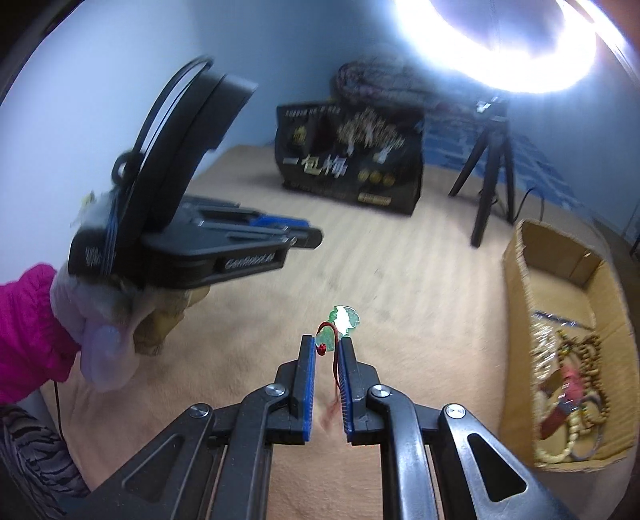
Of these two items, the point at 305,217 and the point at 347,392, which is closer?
the point at 347,392

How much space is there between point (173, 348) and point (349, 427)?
226 mm

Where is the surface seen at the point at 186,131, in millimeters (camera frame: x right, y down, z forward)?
(-54, -59, 74)

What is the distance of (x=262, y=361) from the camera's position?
0.204 meters

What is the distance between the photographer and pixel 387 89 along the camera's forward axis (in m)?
0.778

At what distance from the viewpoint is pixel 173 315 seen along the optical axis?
0.125 meters

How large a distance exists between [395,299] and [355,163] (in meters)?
0.206

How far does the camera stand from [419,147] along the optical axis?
0.264 m

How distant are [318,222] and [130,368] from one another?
11.11 inches

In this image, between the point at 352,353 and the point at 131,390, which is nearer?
the point at 352,353

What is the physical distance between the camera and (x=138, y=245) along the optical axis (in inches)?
3.27

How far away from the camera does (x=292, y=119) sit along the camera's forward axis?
0.327 m

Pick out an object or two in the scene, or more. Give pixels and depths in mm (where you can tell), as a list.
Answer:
- pink sleeve (28, 332)
- long cardboard box (516, 320): 170 mm
- green pendant (342, 317): 130 mm
- red cord (335, 360)

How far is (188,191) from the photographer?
1.524ft

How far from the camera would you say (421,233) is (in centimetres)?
30.0

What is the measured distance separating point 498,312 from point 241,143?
28.29 inches

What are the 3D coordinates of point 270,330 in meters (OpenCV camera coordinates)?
(-0.049, 0.049, 0.226)

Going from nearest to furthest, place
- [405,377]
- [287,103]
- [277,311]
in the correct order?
[405,377]
[277,311]
[287,103]
